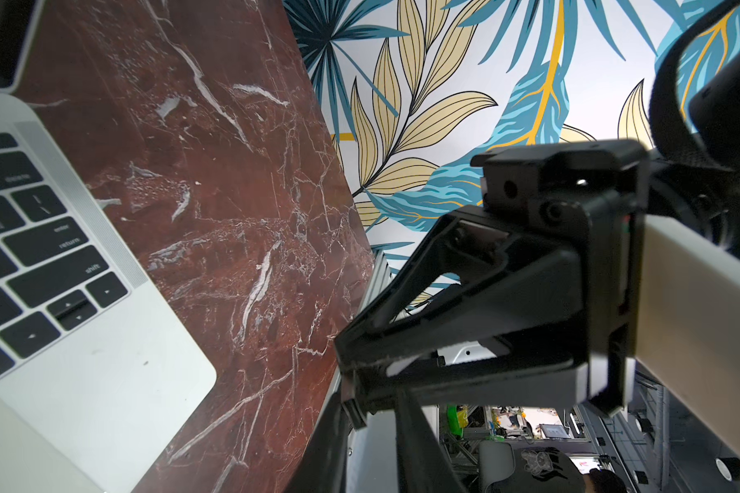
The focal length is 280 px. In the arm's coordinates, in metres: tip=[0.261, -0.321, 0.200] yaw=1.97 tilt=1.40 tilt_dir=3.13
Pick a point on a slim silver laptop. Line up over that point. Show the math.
Slim silver laptop: at (96, 375)
Where the gripper would land: (372, 401)
Offset right in the image ~ -0.004 m
Offset up in the image ~ 0.024 m
Image right, in the arm's axes = (cos(yaw), sin(yaw)) = (cos(1.97), sin(1.97)) = (-0.389, 0.921)
Image up, in the arm's axes = (-sin(yaw), cos(yaw)) = (-0.921, -0.389)
Move = offset right * image right + offset up * image up = -0.004 * (-0.389, 0.921) + 0.024 * (-0.921, -0.389) = (-0.021, -0.013) m
New position = tip + move = (0.261, -0.321) + (-0.021, -0.013) = (0.240, -0.334) m
Length of the move = sqrt((-0.021)**2 + (-0.013)**2) = 0.025 m
Lined up before the move (within 0.02 m)? 0.025 >= 0.02, so no
